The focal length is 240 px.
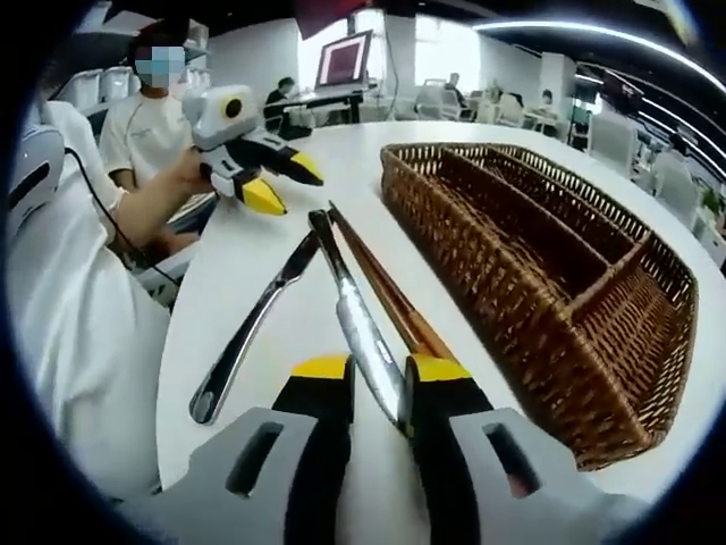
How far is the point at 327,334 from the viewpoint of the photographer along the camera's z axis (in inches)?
5.43

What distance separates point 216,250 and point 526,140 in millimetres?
837

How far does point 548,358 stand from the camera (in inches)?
3.31

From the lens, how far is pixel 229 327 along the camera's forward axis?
137 mm

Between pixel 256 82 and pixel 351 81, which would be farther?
pixel 256 82

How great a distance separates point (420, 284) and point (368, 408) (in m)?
0.093

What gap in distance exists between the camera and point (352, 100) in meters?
0.751

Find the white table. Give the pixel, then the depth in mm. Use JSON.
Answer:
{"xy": [261, 261], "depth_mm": 190}

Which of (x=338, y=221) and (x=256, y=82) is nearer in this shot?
(x=338, y=221)

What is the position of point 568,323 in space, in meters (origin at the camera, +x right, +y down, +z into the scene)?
(0.081, 0.028, 0.074)

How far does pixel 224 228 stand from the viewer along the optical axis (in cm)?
23.5

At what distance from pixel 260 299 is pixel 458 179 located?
238 millimetres

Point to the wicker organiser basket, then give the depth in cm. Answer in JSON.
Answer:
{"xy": [488, 298], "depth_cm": 12.6}

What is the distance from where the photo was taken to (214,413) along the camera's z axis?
0.089m

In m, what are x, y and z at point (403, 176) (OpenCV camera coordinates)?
(0.025, -0.074, 0.213)

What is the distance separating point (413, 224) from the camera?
214 millimetres

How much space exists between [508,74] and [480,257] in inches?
187.40

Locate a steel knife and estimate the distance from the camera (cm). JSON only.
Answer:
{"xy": [352, 307], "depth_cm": 15.2}

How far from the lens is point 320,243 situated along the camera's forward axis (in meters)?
0.204

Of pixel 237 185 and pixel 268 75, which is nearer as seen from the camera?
pixel 237 185
